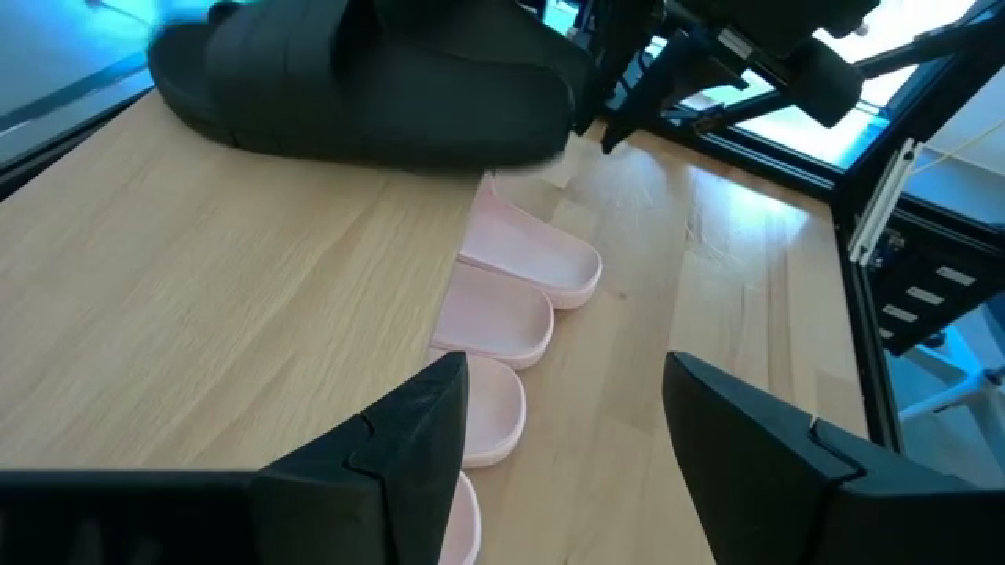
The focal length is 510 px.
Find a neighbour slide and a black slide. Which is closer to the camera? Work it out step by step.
Neighbour slide: at (497, 394), depth ≈ 35.8 cm
Black slide: at (288, 79), depth ≈ 26.4 cm
Compare the depths: 26.4 < 35.8
Answer: black slide
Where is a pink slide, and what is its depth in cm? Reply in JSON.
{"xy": [497, 316], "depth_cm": 40.4}
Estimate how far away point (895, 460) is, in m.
0.060
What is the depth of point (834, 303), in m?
0.543
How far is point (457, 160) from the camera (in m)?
0.282
